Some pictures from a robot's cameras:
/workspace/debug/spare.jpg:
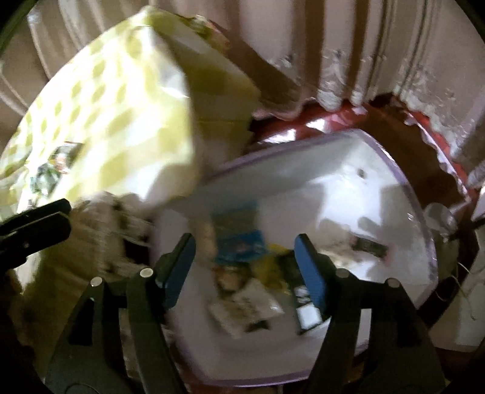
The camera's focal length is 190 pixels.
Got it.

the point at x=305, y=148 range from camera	225 mm
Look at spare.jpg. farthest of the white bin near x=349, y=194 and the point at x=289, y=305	the white bin near x=349, y=194
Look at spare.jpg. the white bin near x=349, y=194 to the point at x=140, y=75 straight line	426 mm
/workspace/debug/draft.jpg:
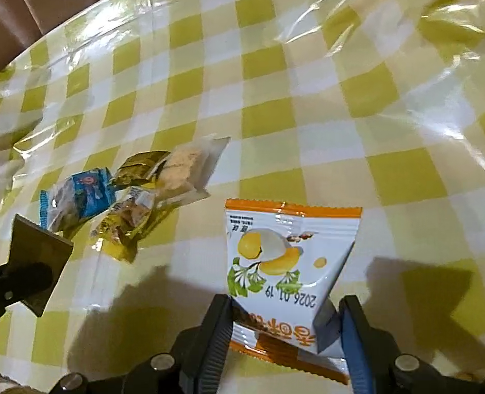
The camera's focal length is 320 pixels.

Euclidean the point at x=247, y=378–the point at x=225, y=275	78 mm
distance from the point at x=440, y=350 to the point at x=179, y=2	570 mm
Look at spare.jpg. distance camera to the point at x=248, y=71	656 mm
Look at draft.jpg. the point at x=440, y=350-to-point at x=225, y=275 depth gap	83 mm
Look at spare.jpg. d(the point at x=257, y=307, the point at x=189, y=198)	174 mm
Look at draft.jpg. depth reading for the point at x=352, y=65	321 mm
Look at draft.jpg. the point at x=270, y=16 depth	414 mm
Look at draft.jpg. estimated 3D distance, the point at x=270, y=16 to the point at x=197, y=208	315 mm
